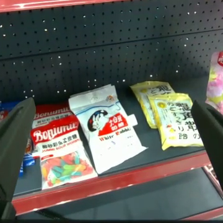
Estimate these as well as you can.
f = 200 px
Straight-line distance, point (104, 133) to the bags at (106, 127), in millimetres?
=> Looks like 18 mm.
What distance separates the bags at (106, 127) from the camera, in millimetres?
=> 522 mm, roughly.
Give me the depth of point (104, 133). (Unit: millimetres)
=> Estimated at 512 mm.
